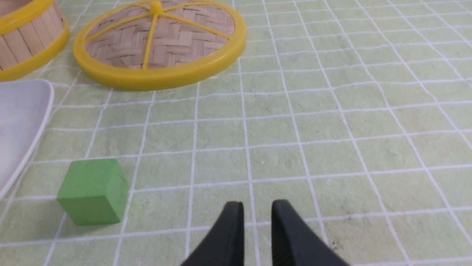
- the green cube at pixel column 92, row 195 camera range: 23 cm.
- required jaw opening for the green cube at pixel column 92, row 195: 5 cm.
